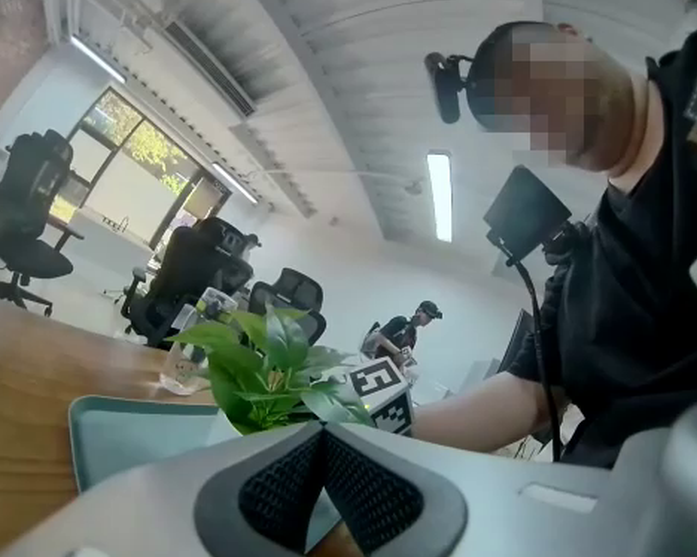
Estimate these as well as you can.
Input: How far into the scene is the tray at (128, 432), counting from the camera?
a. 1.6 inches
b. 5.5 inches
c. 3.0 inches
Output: b
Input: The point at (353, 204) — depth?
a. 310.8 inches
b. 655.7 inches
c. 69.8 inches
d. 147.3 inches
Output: d
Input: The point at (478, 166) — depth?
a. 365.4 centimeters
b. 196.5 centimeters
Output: b
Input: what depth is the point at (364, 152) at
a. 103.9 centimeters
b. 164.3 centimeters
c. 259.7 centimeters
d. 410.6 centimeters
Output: c
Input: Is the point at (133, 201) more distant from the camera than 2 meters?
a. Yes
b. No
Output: a
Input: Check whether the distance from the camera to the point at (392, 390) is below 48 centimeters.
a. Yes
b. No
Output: a
